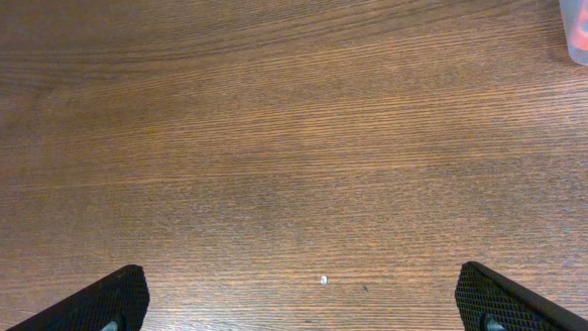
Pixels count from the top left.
1. Depth to point (480, 110), please. [inches]
Approximately 8.0 inches.
2. Estimate the camera's range to point (364, 210). [inches]
Point (364, 210) sits about 8.2 inches away.
3. Order point (127, 13) and point (408, 15) by distance to the camera: which is closest?
It's point (408, 15).
4. Distance from point (480, 110) to point (113, 38)? [inches]
Close to 12.8 inches.
5. I'd like the distance from the camera to point (343, 60). [inches]
It's 9.5 inches away.
6. Point (113, 38) or point (164, 117): which one is nearer the camera?
Looks like point (164, 117).
7. distance point (164, 117) and point (343, 60)
[inches]
About 6.0 inches apart.
